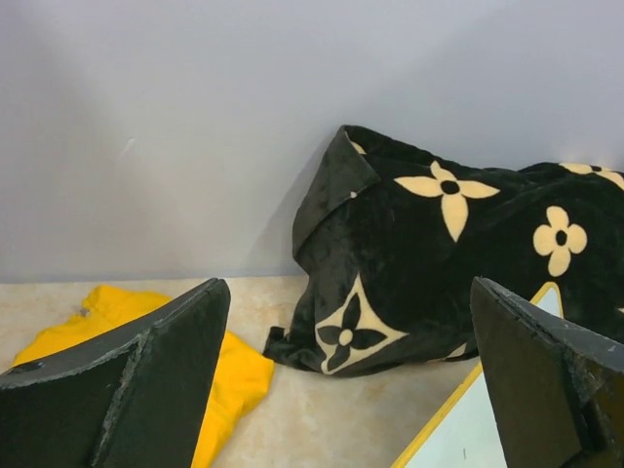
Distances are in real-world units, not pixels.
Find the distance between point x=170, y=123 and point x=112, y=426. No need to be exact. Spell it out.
Five hundred seventy-nine millimetres
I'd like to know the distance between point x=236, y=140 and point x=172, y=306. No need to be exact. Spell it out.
Five hundred forty-eight millimetres
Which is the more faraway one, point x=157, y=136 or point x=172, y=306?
Point x=157, y=136
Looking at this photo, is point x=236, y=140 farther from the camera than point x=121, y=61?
Yes
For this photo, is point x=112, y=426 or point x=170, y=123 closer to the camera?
Point x=112, y=426
